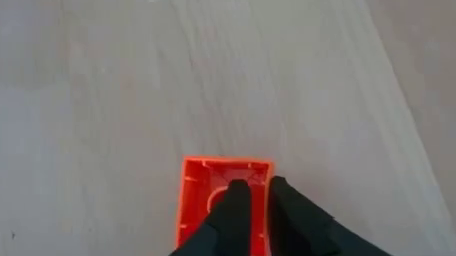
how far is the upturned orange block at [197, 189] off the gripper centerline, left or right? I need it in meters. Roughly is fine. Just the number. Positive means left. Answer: +0.02
